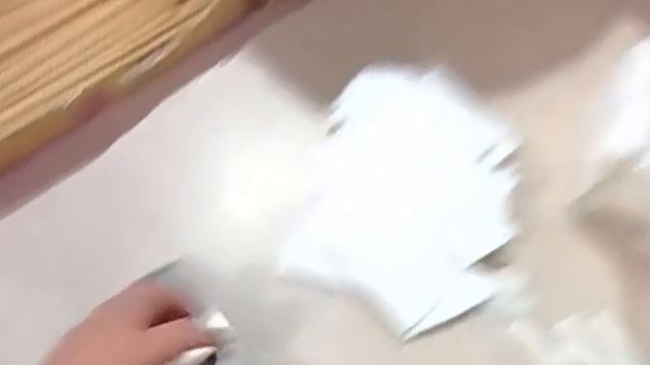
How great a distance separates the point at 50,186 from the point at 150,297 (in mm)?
151

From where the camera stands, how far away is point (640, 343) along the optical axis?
48.5 centimetres

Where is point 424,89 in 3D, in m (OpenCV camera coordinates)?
(0.082, -0.076, 0.563)

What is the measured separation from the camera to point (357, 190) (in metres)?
0.532

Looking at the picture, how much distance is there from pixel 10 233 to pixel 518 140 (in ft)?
1.294

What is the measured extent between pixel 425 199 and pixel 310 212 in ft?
0.294

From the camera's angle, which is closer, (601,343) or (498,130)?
(601,343)

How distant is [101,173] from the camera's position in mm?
539

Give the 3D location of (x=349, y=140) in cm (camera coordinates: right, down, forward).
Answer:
(1.9, -3.3, 54.4)

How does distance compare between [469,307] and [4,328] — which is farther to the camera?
[4,328]

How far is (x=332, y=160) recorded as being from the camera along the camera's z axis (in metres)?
0.540

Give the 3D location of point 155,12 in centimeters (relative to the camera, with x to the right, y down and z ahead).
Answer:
(-13.6, -13.6, 55.1)

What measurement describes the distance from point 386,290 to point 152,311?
0.170 m

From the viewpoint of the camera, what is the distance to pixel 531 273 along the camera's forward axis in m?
0.506

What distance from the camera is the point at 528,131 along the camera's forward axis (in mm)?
543

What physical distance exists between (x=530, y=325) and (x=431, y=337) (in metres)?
0.072

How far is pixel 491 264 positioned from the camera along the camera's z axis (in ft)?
1.661

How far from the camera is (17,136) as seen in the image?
486mm

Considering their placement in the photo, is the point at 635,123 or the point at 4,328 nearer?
the point at 635,123

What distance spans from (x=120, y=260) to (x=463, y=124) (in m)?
0.307

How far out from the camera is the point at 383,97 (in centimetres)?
55.3
